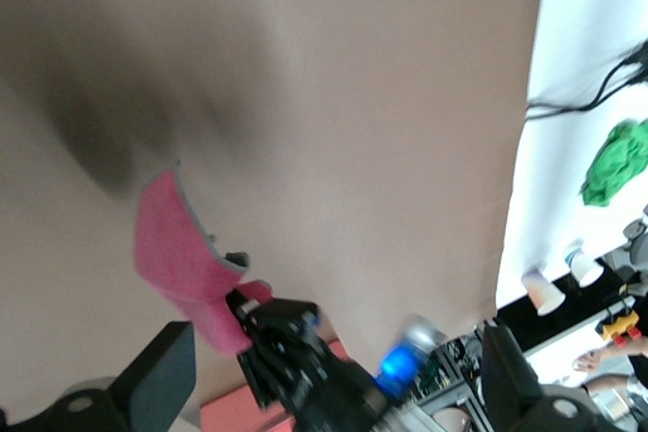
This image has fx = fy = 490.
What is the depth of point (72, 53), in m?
0.405
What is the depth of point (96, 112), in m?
0.446
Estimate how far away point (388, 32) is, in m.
0.525
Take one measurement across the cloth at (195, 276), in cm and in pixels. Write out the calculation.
True size ≈ 15.4 cm
Endpoints: (140, 200), (248, 347)
Size in the image = √((248 − 140)² + (347 − 200)²) = 182 px
